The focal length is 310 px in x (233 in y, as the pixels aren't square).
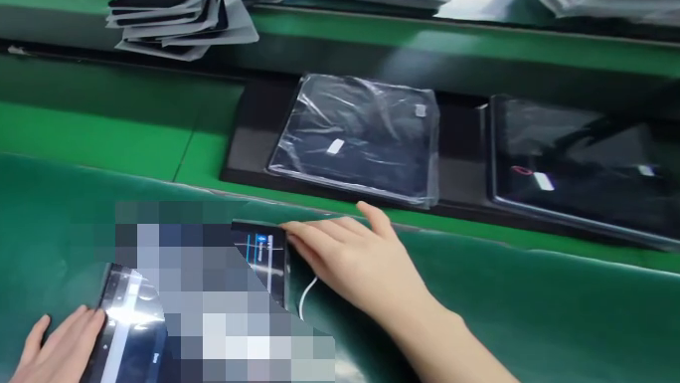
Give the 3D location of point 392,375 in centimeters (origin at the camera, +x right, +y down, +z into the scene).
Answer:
(4.9, 21.2, 33.0)

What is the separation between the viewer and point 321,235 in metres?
0.32

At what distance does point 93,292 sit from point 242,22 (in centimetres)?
61.2

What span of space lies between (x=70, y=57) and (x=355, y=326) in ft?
2.21

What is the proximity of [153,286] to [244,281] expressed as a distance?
0.08 metres

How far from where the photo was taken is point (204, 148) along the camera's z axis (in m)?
0.42

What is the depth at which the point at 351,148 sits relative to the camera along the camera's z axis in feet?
1.52

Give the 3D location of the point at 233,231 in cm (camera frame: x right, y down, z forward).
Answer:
(-8.5, 4.8, 32.2)

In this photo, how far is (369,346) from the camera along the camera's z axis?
33.8 centimetres

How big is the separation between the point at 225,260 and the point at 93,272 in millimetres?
133

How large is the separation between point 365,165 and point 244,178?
0.424ft

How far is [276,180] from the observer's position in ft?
1.33

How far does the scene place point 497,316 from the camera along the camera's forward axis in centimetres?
41.9

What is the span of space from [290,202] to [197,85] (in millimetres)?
303

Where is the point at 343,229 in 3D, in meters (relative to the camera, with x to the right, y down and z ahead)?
(0.007, 0.044, 0.332)

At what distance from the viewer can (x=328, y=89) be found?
0.53 metres

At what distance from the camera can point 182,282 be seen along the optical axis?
0.852ft

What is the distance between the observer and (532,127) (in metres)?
0.61
